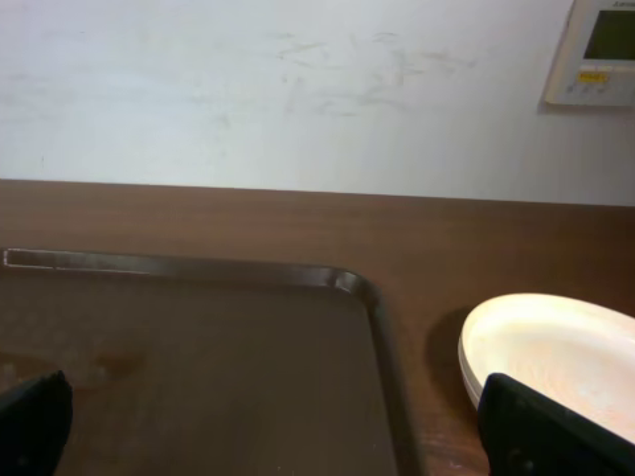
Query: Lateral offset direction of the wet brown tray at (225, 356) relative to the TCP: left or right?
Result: left
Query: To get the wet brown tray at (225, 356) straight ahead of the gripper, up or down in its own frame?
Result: down
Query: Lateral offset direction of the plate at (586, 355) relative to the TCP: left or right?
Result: right
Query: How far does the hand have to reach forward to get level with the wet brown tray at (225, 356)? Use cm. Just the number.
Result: 19
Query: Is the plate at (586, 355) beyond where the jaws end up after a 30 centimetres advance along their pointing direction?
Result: no
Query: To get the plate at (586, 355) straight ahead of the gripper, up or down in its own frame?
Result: down
